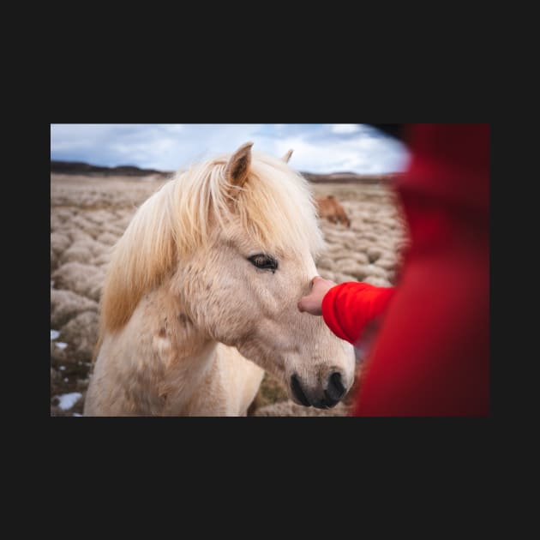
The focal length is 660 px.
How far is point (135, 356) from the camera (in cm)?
149.1
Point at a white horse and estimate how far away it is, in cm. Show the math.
Location: (216, 297)
Edge pixels: (159, 415), (288, 153)
Apparent size = √((288 - 159)² + (415 - 153)²) = 292 px
True size ≈ 65.0 cm
Depth = focal length × true size / apparent size = 660 × 65.0 / 292 = 146.9 cm
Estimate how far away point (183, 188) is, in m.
1.47
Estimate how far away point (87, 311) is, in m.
2.01
